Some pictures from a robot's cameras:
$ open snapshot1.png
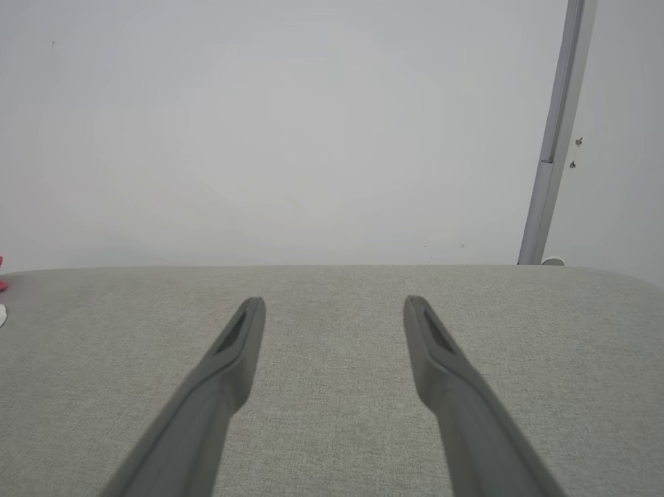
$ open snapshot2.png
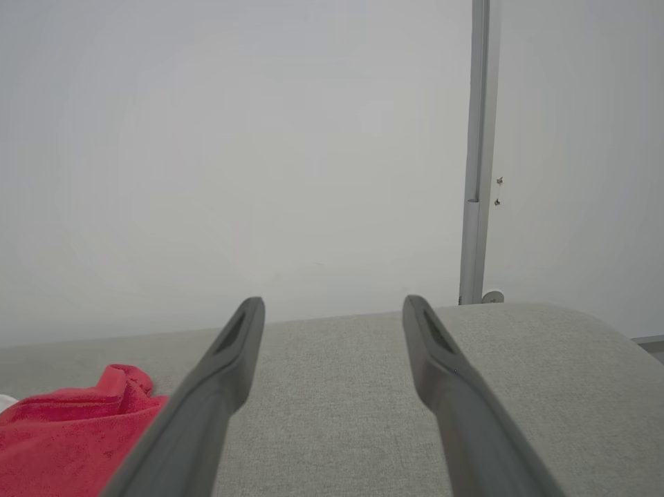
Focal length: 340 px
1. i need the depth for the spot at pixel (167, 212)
Roughly 55.2 centimeters.
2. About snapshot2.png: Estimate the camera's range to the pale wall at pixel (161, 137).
The camera is 51.6 centimeters from the pale wall at pixel (161, 137).
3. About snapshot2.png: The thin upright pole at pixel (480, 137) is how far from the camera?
It's about 60.2 centimeters away.
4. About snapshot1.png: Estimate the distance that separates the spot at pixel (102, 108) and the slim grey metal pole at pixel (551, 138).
Estimated: 77.0 centimeters.
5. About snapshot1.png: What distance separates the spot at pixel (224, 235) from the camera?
Looks like 65.4 centimeters.
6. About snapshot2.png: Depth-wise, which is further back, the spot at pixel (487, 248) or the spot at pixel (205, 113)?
The spot at pixel (487, 248) is farther.
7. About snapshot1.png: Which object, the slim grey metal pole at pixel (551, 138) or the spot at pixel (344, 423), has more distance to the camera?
The more distant is the slim grey metal pole at pixel (551, 138).
